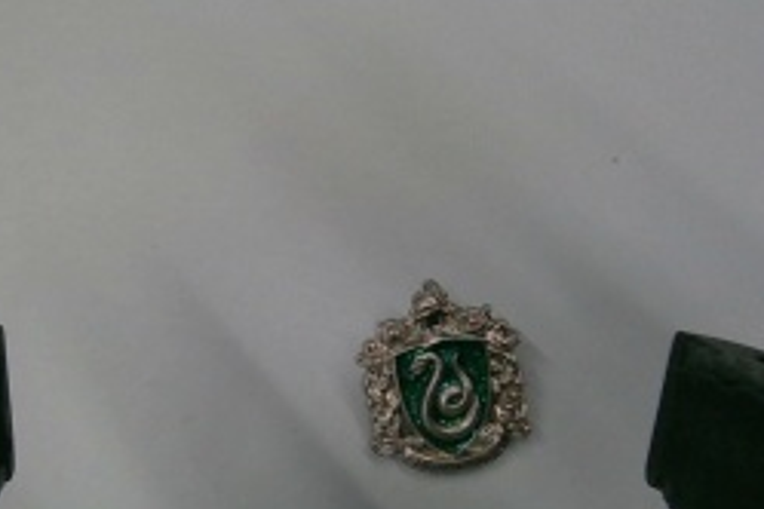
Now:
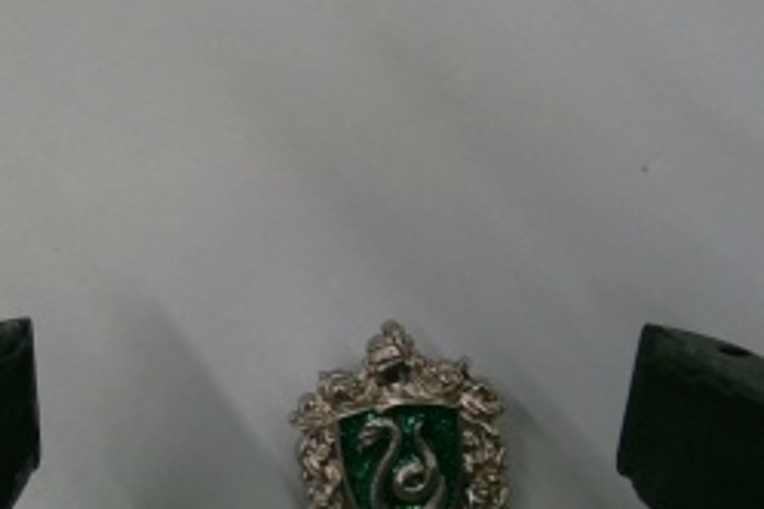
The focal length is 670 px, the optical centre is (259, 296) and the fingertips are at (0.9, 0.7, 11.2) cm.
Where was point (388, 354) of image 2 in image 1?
[428, 303]
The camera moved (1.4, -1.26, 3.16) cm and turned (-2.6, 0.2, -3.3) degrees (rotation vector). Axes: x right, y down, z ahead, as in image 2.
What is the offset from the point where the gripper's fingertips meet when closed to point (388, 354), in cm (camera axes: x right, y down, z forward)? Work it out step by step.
Same point in image 1: (428, 303)
Lens distortion: small
Corrected for the turn = (428, 303) rotated by (2.6, -0.2, 3.3) degrees = (426, 282)
Parallax in y = 282 - 354 = -72 px
Pixels from centre = 282 - 296 = -14 px
Depth = (focal length × move down - pixels from centre × move ahead) / parallax = (670 × (-1.26) - (-14) × 3.16) / (-72) = (-844.2 - (-44.24)) / (-72) = -799.96 / (-72) = 11.1 cm
Right of the camera = (x - centre x) × depth / focal length = (388 - 259) × 11.1 / 670 = 2.1 cm
Down from the camera = (y - centre y) × depth / focal length = (354 - 296) × 11.1 / 670 = 1.0 cm
From the fingertips = (right, down, depth) - fingertips = (2.1, 1.0, 11.1) - (0.9, 0.7, 11.2) = (1.2, 0.3, -0.1) cm
Between the fingers? yes
